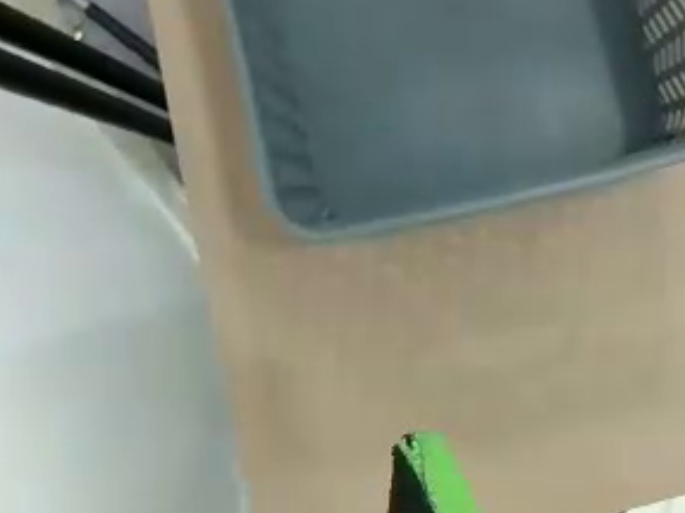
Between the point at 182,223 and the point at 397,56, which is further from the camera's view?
the point at 182,223

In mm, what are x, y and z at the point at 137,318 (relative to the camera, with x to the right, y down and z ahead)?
(-249, 77, 1036)

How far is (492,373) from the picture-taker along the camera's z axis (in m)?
0.486

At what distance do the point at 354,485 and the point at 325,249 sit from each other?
13.9cm

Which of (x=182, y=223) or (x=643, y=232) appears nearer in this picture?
(x=643, y=232)

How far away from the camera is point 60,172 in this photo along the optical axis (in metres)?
1.103

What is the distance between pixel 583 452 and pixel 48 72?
1.399 ft

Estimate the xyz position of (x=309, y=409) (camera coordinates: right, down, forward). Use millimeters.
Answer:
(-18, 88, 496)

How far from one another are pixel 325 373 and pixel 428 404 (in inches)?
2.42

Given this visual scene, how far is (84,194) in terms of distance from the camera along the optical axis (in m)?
1.132

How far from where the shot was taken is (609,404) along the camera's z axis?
480 mm

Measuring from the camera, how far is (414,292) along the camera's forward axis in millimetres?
489

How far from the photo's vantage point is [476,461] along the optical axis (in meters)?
0.488

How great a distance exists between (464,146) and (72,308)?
22.65 inches

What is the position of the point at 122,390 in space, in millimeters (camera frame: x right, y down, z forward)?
(-241, 150, 933)

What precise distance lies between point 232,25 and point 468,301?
0.694 ft

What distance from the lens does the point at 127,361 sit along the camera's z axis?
3.194 ft

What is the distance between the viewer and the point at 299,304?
49.5cm

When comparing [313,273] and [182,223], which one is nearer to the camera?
[313,273]

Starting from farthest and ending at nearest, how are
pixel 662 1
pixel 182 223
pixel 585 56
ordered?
pixel 182 223, pixel 585 56, pixel 662 1

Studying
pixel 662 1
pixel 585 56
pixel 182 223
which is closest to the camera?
pixel 662 1

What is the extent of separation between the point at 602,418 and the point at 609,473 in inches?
1.31

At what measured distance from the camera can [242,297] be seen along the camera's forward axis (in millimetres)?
498
